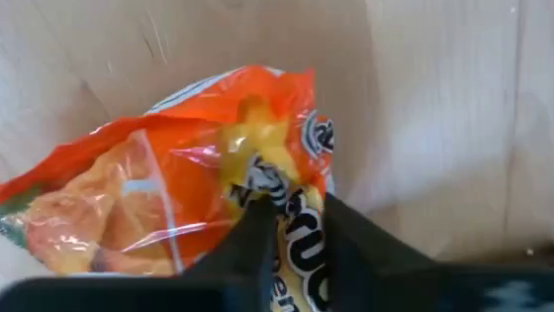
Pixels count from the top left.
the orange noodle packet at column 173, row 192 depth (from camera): 87mm
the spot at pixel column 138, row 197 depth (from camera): 87mm
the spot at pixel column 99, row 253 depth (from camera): 87mm
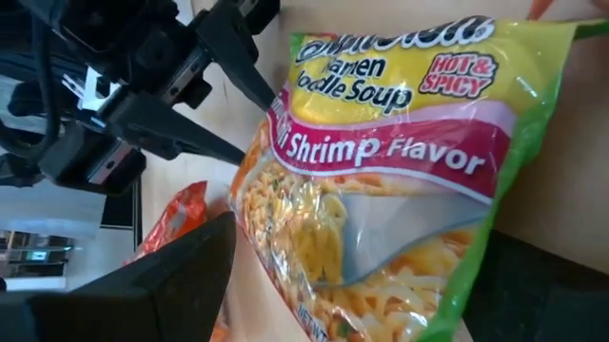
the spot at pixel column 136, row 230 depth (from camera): 398mm
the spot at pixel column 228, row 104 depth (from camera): 258mm
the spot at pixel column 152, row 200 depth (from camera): 381mm
